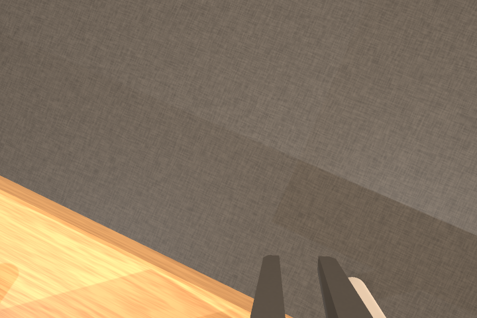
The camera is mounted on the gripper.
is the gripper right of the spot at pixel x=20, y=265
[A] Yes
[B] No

[A]

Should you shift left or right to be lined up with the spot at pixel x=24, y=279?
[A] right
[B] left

[B]

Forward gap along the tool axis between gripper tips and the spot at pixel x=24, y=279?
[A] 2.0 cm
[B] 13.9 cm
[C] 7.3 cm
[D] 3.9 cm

[B]

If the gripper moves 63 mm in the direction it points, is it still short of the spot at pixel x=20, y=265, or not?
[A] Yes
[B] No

[A]

